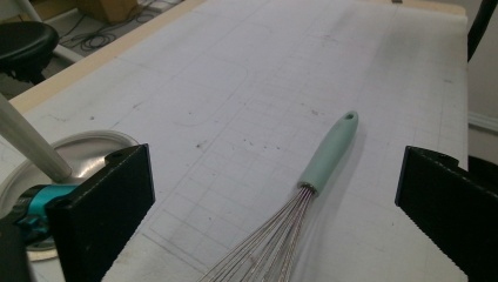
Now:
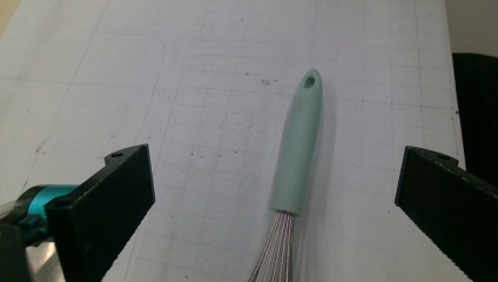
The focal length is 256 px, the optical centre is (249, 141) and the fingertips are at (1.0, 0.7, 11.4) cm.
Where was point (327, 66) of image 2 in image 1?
[365, 115]
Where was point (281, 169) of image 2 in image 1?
[312, 161]
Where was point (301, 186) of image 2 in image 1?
[325, 174]
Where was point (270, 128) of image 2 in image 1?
[310, 141]
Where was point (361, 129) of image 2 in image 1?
[382, 161]
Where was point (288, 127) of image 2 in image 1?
[325, 138]
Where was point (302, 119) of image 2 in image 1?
[337, 134]
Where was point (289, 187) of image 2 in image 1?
[316, 170]
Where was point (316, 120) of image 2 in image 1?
[348, 139]
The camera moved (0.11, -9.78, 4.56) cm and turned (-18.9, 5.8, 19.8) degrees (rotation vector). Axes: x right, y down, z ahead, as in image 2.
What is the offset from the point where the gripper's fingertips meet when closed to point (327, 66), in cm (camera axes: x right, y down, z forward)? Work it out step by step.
Match in image 1: (365, 115)
Lens distortion: small
Corrected for the turn = (365, 115) rotated by (18.9, -5.8, -19.8) degrees = (315, -10)
Parallax in y = -10 − 66 = -76 px
Pixels from centre = -10 − 141 = -151 px
Depth = (focal length × move down − pixels from centre × move ahead) ÷ parallax = (256 × (-9.78) − (-151) × 4.56) ÷ (-76) = (-2503.68 − (-688.56)) ÷ (-76) = -1815.12 ÷ (-76) = 23.9 cm
Right of the camera = (x − centre x) × depth ÷ focal length = (327 − 249) × 23.9 ÷ 256 = 7.3 cm
Down from the camera = (y − centre y) × depth ÷ focal length = (66 − 141) × 23.9 ÷ 256 = -7.0 cm
From the fingertips = (right, down, depth) − fingertips = (7.3, -7.0, 23.9) − (1.0, 0.7, 11.4) = (6.3, -7.7, 12.5) cm
Between the fingers? no
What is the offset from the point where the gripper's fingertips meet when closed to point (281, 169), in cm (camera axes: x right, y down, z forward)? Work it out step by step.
Match in image 1: (312, 161)
Lens distortion: small
Corrected for the turn = (312, 161) rotated by (18.9, -5.8, -19.8) degrees = (276, 58)
Parallax in y = 58 − 169 = -111 px
Pixels from centre = 58 − 141 = -83 px
Depth = (focal length × move down − pixels from centre × move ahead) ÷ parallax = (256 × (-9.78) − (-83) × 4.56) ÷ (-111) = (-2503.68 − (-378.48)) ÷ (-111) = -2125.2 ÷ (-111) = 19.1 cm
Right of the camera = (x − centre x) × depth ÷ focal length = (281 − 249) × 19.1 ÷ 256 = 2.4 cm
Down from the camera = (y − centre y) × depth ÷ focal length = (169 − 141) × 19.1 ÷ 256 = 2.1 cm
From the fingertips = (right, down, depth) − fingertips = (2.4, 2.1, 19.1) − (1.0, 0.7, 11.4) = (1.4, 1.4, 7.7) cm
Between the fingers? no
